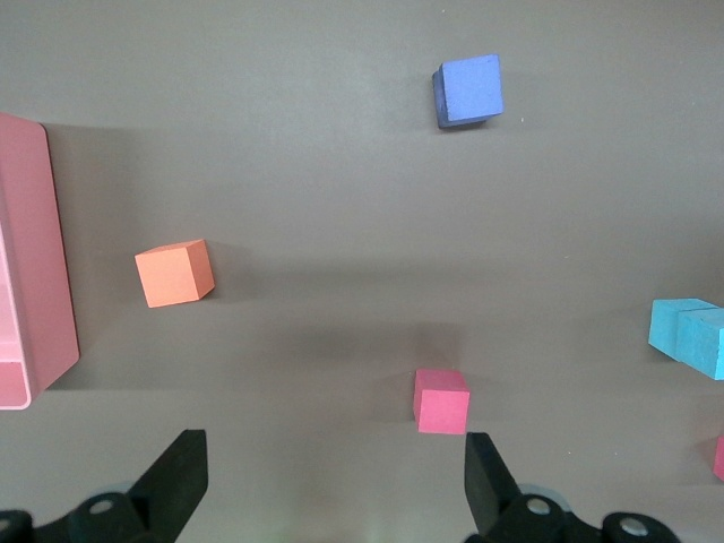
Operator: Between the spot at pixel (666, 20) and the spot at pixel (389, 468), which is further from where the shot was taken? Tell me briefly.
Robot: The spot at pixel (389, 468), I'd say.
Operator: What's the 3D distance the spot at pixel (44, 321) to the spot at pixel (411, 524)? Tell me briefly.
Robot: 55.8 centimetres or so.
Operator: Distance of the spot at pixel (577, 348) from the lens? Answer in a sentence.
Robot: It's roughly 58.6 centimetres from the lens.
